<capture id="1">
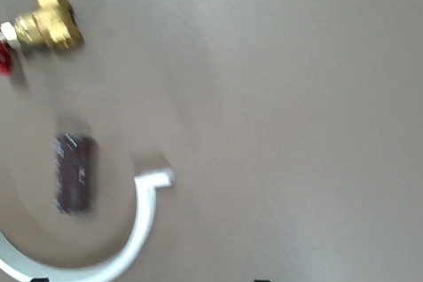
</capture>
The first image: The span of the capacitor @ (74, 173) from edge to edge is 3.3 centimetres.
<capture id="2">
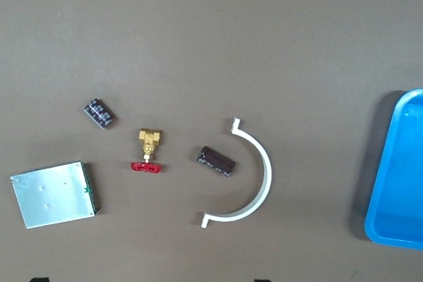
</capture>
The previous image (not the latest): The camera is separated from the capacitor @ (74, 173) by 27.6 centimetres.
